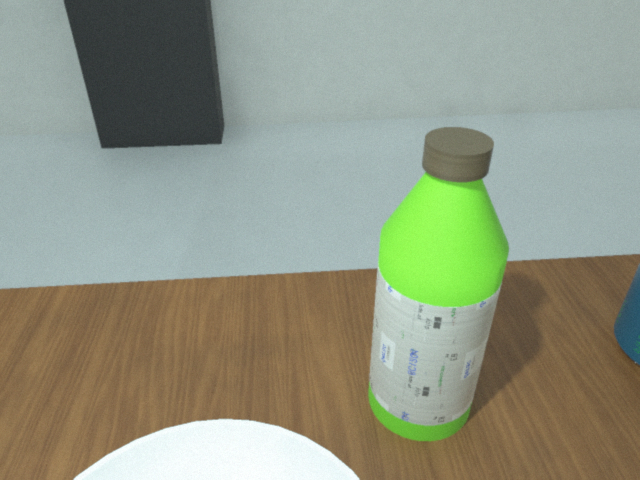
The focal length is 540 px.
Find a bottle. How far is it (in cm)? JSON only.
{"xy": [437, 290], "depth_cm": 24.7}
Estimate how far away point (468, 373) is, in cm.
28.5
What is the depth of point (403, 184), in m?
2.33
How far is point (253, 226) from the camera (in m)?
2.06
